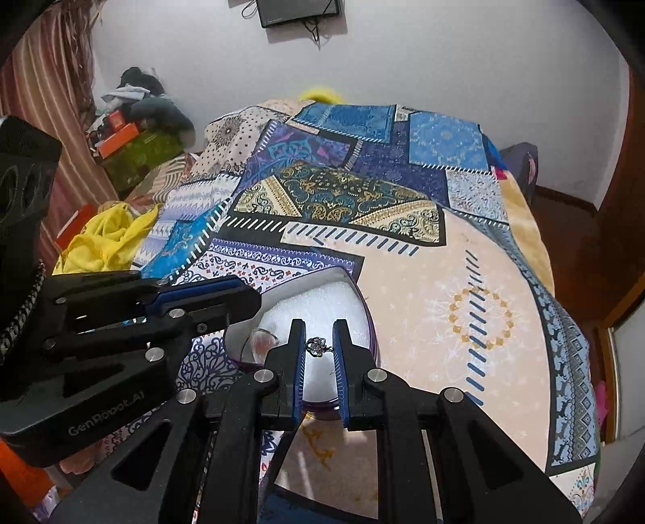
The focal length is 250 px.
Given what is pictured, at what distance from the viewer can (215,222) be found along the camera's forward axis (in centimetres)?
27.9

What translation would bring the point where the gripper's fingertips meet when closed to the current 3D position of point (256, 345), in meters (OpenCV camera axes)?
(-0.039, 0.016, 0.028)

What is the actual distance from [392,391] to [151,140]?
1.745m

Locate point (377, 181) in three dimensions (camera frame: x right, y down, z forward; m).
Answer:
(0.081, -0.108, 0.299)

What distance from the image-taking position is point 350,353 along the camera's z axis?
0.301 ft

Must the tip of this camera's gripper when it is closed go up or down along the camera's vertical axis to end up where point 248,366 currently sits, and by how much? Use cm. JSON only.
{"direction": "down", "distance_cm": 2.4}

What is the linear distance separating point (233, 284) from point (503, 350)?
0.180 metres

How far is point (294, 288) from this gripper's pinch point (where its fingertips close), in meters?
0.058

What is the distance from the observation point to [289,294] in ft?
0.597

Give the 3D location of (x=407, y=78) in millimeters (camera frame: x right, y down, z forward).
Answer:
(458, -928, 905)

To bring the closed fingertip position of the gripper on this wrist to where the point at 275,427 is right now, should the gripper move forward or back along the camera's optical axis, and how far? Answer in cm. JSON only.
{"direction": "back", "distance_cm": 6.4}

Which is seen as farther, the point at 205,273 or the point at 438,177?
the point at 438,177

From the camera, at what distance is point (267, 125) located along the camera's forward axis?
19.46 inches

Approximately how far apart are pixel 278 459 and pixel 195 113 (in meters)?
1.798

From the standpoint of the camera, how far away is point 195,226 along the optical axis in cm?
27.8

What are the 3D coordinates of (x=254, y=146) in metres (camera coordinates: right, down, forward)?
(-0.129, -0.260, 0.483)

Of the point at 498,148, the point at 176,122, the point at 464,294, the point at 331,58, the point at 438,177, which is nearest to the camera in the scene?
the point at 464,294

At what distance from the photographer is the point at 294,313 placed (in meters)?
0.174

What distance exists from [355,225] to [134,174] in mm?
1610

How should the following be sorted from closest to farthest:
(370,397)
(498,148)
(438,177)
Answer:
(370,397) → (438,177) → (498,148)

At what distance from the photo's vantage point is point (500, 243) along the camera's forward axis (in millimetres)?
300

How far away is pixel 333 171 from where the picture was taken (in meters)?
0.303

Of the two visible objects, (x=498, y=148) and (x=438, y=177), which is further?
(x=498, y=148)

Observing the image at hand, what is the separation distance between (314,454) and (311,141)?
1.748 feet

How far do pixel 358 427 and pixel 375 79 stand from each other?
4.472ft

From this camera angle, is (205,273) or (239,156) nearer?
(205,273)

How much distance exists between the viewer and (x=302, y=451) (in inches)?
4.56
